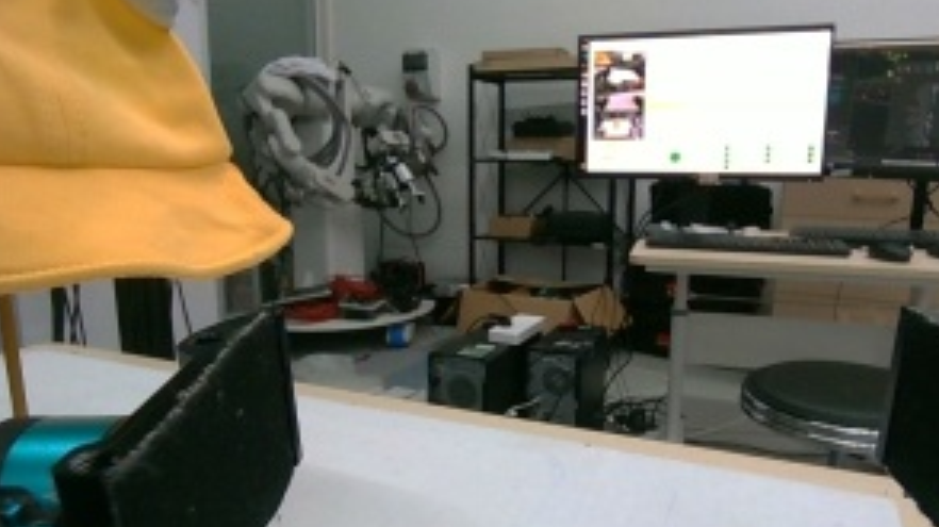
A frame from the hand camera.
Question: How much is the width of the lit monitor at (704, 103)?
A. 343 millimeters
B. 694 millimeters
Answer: A

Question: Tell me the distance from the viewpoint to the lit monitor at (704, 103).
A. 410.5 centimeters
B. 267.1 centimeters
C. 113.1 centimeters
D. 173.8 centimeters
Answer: D

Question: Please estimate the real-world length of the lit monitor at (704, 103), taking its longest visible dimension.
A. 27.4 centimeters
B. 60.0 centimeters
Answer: B

